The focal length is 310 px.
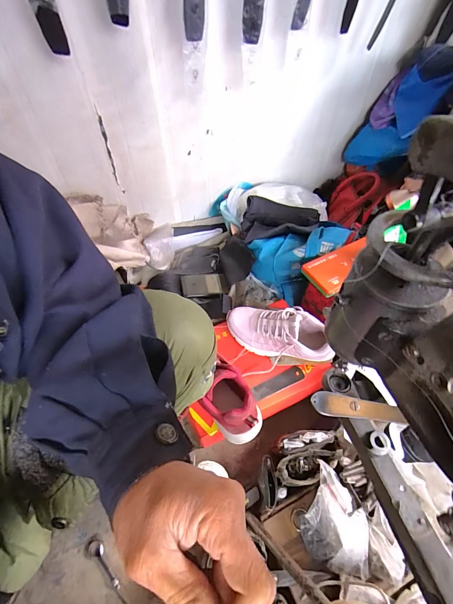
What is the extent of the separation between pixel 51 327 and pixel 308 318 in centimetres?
43.9

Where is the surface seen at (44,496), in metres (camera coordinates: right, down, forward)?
(-0.181, 0.194, 0.303)

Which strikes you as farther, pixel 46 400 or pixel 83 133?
pixel 83 133

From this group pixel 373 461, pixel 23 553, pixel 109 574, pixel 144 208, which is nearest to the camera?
pixel 373 461

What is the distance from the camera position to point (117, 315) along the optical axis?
281 mm

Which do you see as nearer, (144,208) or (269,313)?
(269,313)

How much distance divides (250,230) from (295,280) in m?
0.164

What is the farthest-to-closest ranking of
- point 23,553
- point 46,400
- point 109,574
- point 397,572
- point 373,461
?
point 109,574
point 397,572
point 23,553
point 373,461
point 46,400

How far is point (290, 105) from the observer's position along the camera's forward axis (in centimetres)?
72.8

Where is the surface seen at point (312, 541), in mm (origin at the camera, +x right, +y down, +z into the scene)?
(136, 377, 483)

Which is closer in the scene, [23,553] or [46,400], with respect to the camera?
[46,400]

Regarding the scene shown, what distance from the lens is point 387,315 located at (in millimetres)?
190

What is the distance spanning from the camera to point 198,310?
39.6 cm

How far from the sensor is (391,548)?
44.8cm

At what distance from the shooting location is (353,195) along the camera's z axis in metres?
0.862

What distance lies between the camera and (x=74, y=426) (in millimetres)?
237

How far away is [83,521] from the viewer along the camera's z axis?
572mm

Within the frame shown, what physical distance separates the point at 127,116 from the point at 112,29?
0.139m

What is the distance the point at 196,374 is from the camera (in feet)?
1.215

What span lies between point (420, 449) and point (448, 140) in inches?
23.13

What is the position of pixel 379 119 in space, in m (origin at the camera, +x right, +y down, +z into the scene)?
(0.380, -0.455, 0.760)

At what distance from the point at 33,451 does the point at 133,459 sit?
161 millimetres

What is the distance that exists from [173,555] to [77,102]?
0.633 meters
